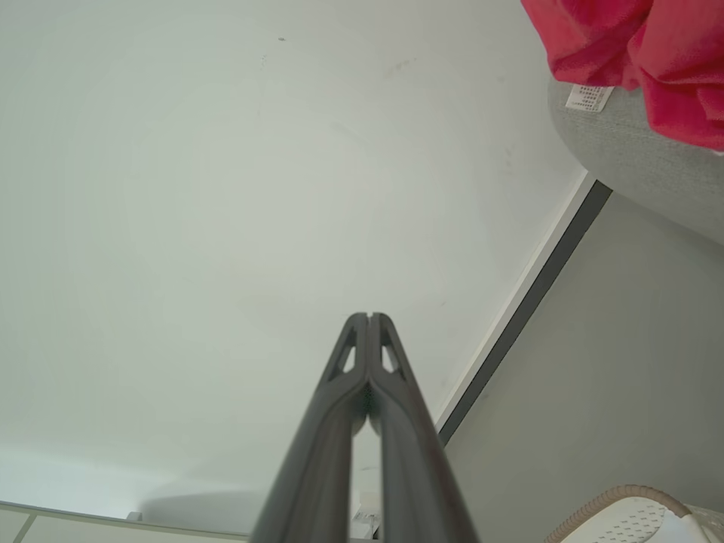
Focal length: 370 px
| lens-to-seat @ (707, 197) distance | 210 millimeters. |
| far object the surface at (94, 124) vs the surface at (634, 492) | The surface at (94, 124). |
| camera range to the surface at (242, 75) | 537 millimeters. |
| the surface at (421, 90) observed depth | 559 millimeters. |
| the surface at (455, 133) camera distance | 589 millimeters. |
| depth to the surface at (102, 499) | 950 millimeters. |
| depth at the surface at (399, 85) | 554 millimeters. |
